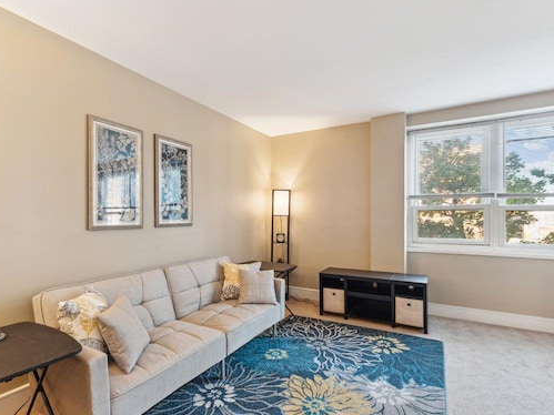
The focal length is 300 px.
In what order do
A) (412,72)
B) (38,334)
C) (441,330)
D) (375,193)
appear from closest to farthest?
(38,334) → (412,72) → (441,330) → (375,193)

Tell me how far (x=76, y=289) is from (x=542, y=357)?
4.02 metres

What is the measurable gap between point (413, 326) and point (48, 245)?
3663 mm

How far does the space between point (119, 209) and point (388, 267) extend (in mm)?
3303

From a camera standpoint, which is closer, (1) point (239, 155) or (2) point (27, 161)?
(2) point (27, 161)

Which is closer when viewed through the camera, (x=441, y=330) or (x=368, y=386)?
(x=368, y=386)

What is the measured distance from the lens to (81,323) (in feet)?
6.01

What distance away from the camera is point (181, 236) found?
331 cm

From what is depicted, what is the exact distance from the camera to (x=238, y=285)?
3.18 metres

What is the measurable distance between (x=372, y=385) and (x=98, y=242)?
98.4 inches

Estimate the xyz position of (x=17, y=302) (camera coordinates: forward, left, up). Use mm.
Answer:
(2003, 1768, -648)

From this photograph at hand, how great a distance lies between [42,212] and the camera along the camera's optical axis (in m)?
2.15

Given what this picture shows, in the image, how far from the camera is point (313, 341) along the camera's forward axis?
10.3 ft

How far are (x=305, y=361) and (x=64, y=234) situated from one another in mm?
2264

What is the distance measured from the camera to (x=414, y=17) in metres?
2.15

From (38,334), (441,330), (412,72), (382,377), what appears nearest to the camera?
(38,334)

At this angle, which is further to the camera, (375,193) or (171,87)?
(375,193)

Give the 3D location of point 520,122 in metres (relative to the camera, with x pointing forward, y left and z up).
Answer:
(3.71, -2.90, 1.00)

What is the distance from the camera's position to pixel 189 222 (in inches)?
134

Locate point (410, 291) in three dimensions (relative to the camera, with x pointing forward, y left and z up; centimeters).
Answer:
(353, -155, -98)

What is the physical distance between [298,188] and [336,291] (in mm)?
1755

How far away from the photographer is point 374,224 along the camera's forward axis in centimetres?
419

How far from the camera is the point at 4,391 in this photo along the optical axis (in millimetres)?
1930
